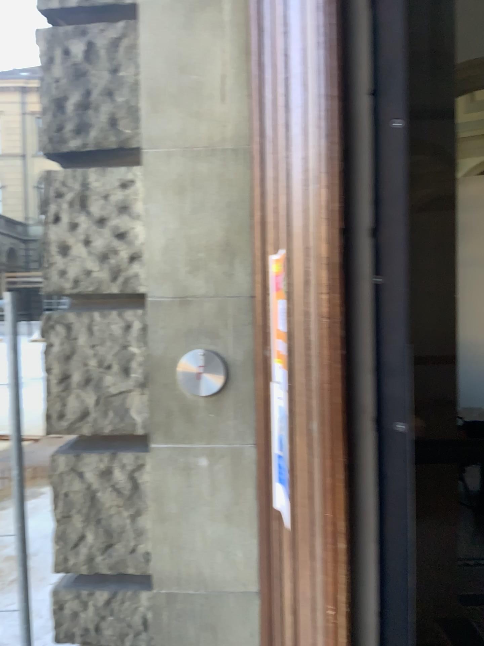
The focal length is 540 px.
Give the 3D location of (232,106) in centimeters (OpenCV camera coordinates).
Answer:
(-3, -71, 183)

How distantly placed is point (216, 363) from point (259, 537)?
0.76 m

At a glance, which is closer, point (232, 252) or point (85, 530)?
point (232, 252)

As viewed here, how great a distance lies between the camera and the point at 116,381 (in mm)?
1942

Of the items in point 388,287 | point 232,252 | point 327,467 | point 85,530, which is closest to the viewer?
point 388,287

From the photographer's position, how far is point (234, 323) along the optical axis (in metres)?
1.85

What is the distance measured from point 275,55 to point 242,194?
730 millimetres

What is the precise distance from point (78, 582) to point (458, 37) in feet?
9.01

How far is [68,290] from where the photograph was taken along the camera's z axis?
197cm

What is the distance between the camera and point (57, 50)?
6.42 feet

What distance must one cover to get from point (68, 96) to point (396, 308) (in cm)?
181

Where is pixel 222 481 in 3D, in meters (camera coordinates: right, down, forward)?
(-0.07, 0.57, 1.85)

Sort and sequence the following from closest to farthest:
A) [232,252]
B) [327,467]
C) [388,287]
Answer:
[388,287] < [327,467] < [232,252]

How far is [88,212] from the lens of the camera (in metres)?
1.95

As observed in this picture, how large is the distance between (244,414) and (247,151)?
0.86 metres

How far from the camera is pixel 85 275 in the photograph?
1949 millimetres

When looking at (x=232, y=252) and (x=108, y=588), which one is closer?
(x=232, y=252)

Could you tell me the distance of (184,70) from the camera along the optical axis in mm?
1834

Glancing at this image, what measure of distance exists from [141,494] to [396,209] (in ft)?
5.52

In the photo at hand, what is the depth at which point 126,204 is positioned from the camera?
192 centimetres

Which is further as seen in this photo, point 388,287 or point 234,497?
point 234,497

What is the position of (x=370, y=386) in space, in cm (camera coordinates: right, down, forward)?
(12, 7, 52)

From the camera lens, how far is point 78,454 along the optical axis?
1950 millimetres
